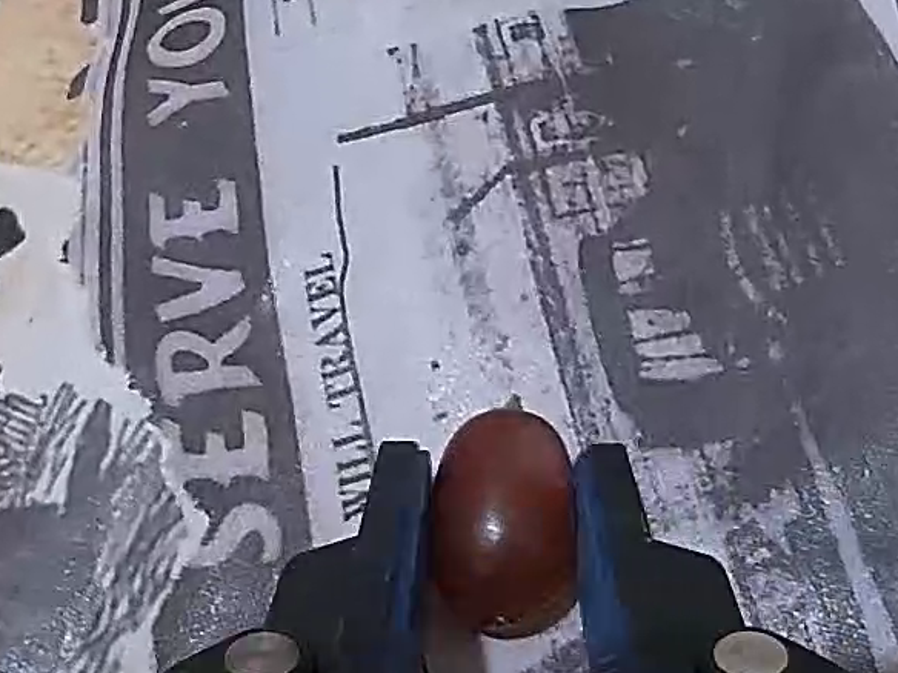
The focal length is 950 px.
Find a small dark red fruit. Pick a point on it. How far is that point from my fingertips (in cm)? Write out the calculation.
Where the fingertips would meet: at (498, 509), depth ≈ 12.9 cm
Small dark red fruit: at (505, 535), depth ≈ 11.1 cm
Ahead = object depth - fingertip depth = 11.1 - 12.9 = -1.8 cm
Right of the fingertips ≈ 0.1 cm
Down from the fingertips ≈ -0.2 cm
Straight-line distance = √(ahead² + right² + down²) = √((-1.8)² + 0.1² + (-0.2)²) = 1.8 cm
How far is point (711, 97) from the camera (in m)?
0.16
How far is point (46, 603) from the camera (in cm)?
11.7
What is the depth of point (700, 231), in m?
0.14
